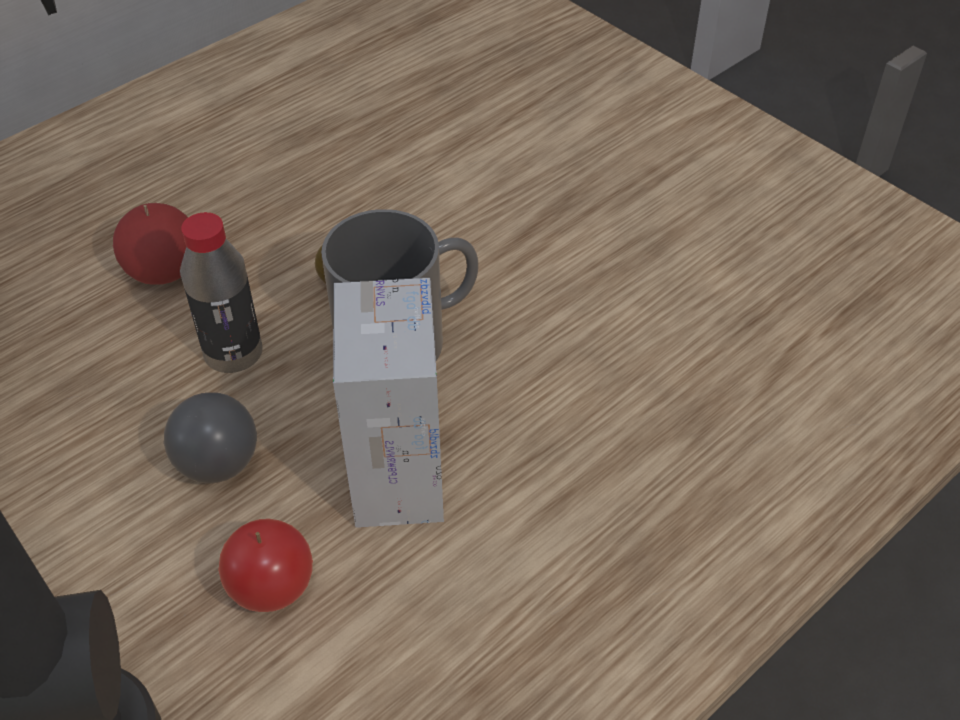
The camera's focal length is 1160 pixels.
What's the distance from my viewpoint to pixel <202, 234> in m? 0.841
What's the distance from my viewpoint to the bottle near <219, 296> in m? 0.870
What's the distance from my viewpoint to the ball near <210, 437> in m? 0.817
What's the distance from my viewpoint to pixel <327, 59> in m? 1.221
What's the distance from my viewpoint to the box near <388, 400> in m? 0.731
